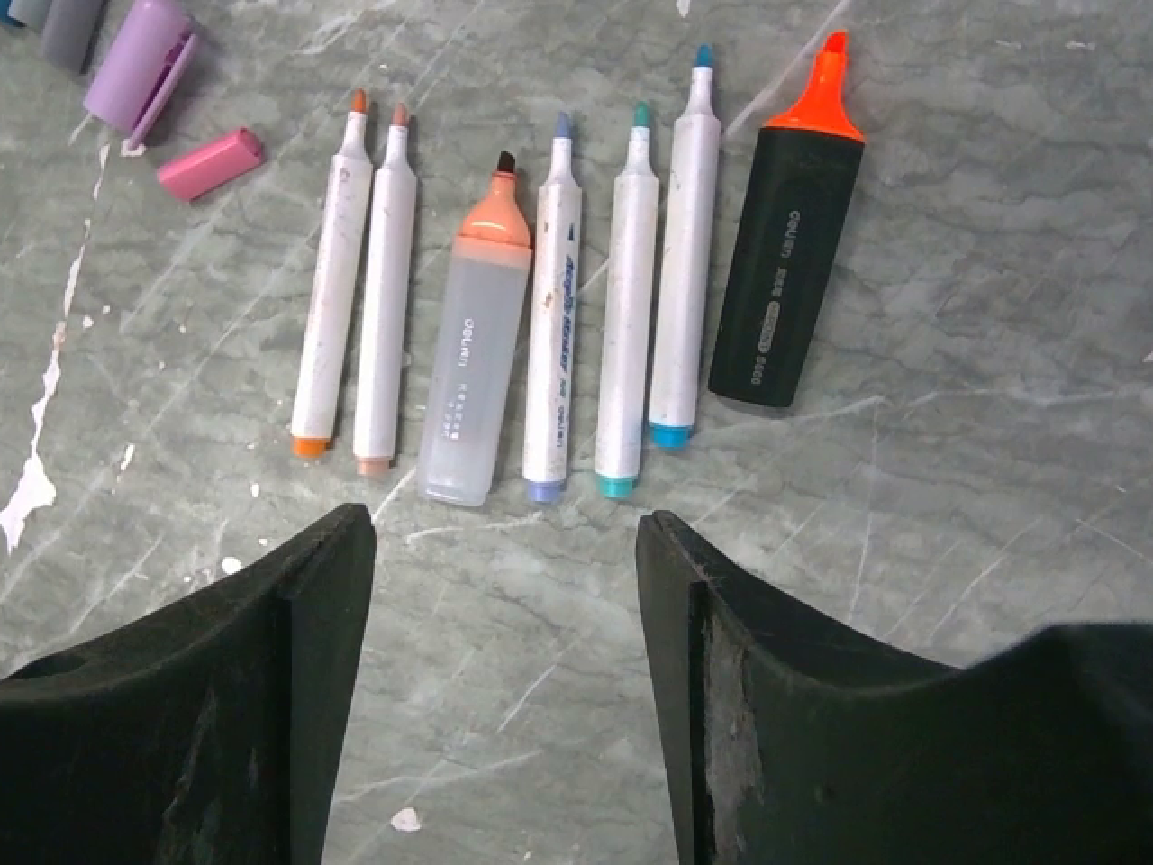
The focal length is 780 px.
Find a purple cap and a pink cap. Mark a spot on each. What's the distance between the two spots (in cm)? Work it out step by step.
Purple cap: pixel (152, 53), depth ≈ 22.7 cm
Pink cap: pixel (226, 157), depth ≈ 23.8 cm
Gap in the image plane ≈ 3.3 cm
Depth gap = 23.8 − 22.7 = 1.1 cm
Total distance = √(gap in the image plane² + depth gap²) = √(3.3² + 1.1²) = 3.5 cm
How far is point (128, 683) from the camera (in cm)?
6.9
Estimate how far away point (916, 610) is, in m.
0.23
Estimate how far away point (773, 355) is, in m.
0.21
